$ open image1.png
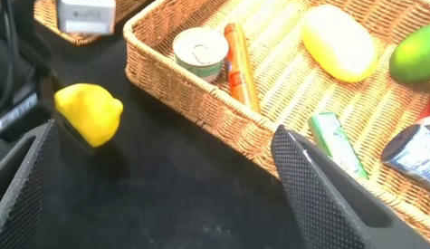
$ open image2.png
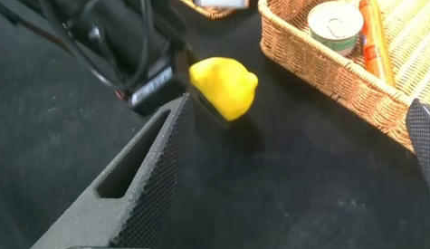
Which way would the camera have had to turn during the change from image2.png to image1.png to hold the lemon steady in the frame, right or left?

Left

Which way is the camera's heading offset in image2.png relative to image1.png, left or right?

Left

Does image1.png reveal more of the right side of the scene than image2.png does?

Yes

